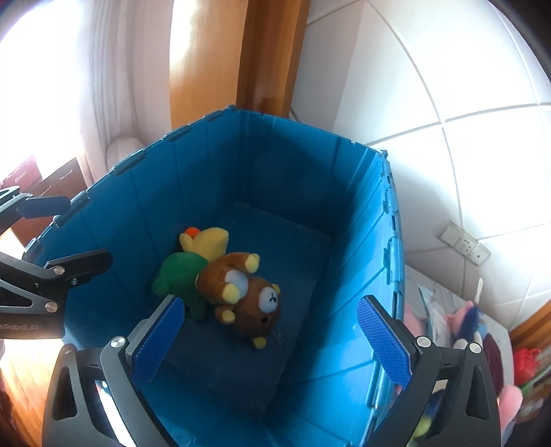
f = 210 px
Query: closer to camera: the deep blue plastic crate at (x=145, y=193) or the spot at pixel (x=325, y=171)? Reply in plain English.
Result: The deep blue plastic crate at (x=145, y=193), I think.
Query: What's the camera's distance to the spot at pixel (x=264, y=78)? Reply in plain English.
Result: The camera is 46.1 centimeters from the spot at pixel (x=264, y=78).
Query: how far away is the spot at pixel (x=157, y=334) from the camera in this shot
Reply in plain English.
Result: Its depth is about 7.9 centimeters.
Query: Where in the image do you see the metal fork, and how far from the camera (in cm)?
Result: The camera can't see the metal fork from here.
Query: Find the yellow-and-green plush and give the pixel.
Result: (x=186, y=272)
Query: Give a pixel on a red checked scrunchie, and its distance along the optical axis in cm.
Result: I don't see a red checked scrunchie.
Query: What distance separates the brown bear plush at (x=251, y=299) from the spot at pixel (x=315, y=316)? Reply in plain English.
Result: Just about 12.8 centimeters.
